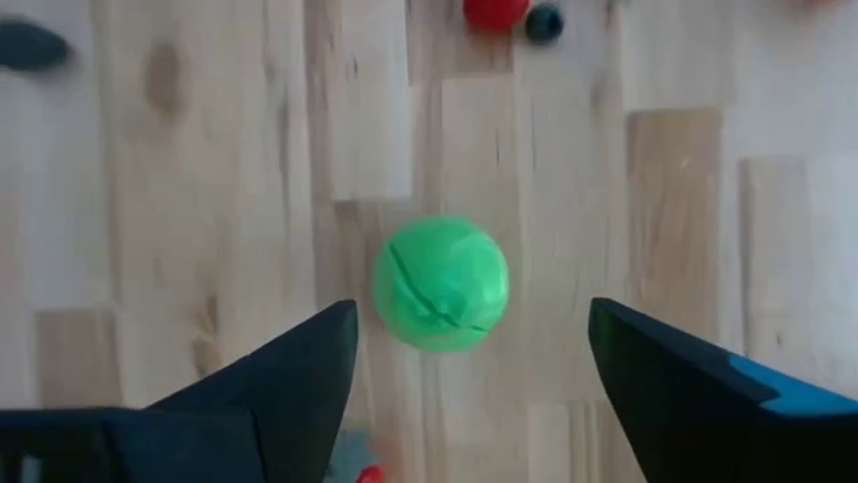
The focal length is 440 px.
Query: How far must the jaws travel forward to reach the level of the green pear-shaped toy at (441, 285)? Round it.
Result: Estimated 0.02 metres.
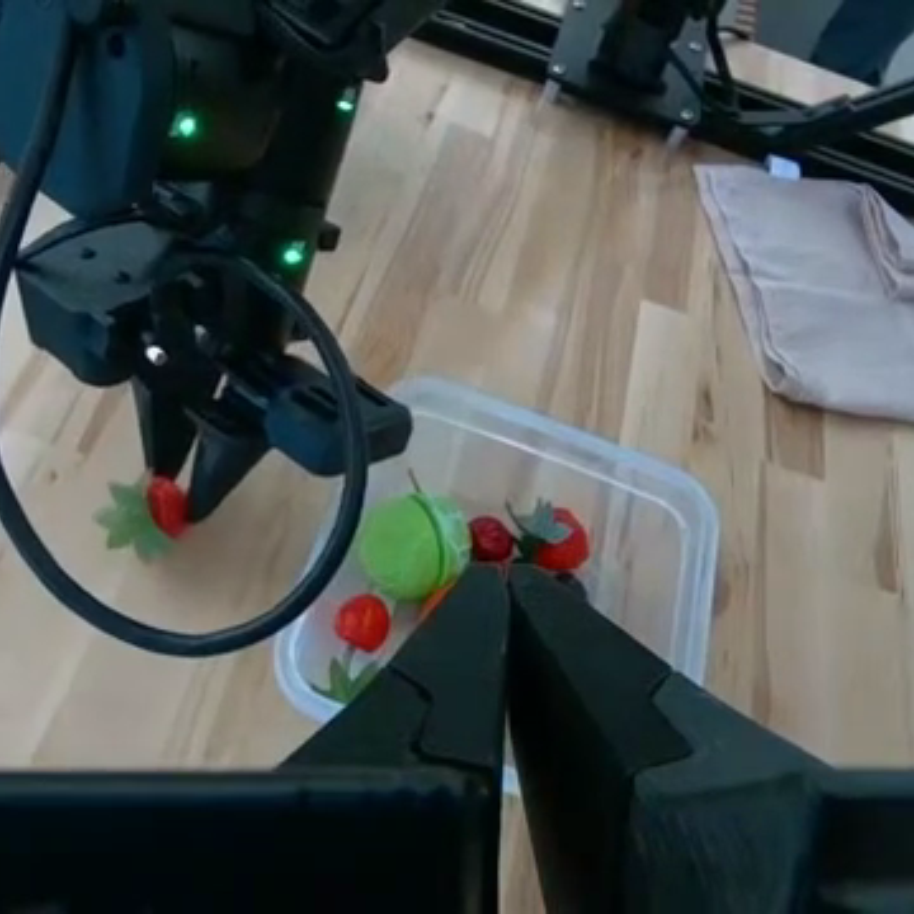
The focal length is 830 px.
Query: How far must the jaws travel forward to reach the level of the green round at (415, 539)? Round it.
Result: Estimated 0.26 metres.
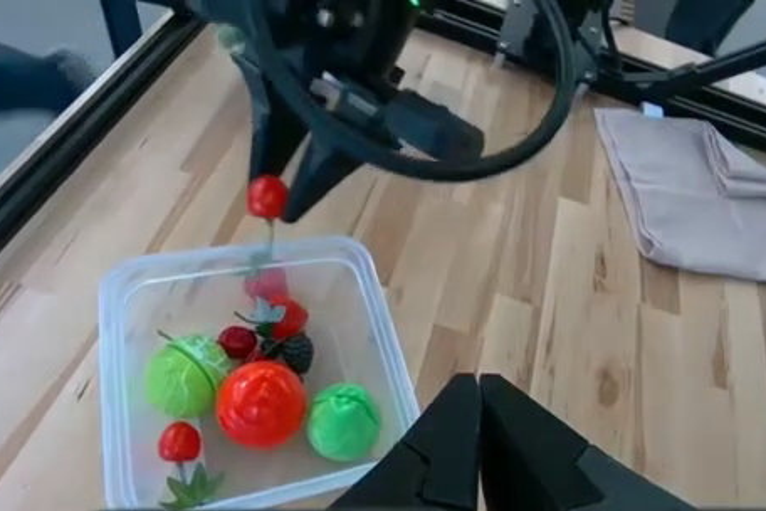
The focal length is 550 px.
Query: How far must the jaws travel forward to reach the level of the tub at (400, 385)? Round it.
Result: Estimated 0.26 metres.
